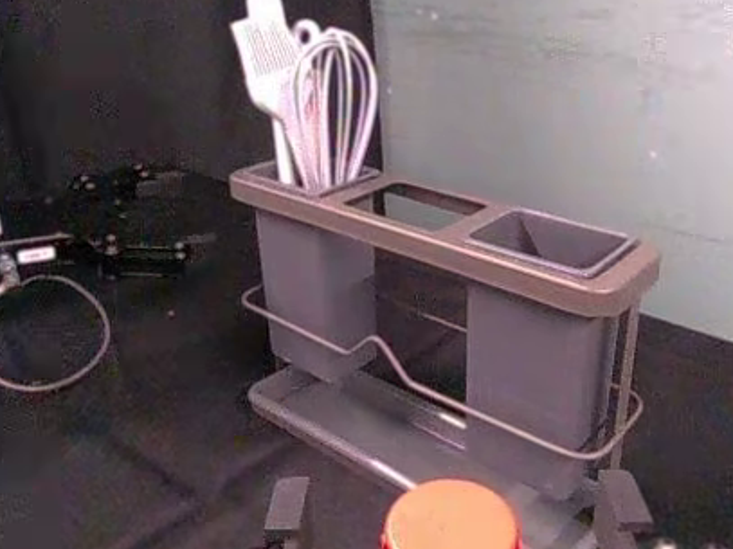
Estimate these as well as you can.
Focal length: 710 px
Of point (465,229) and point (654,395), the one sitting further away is point (654,395).
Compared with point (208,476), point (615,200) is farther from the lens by 445 mm.
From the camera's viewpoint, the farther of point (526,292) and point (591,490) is point (591,490).
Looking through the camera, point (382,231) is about 335 mm away.
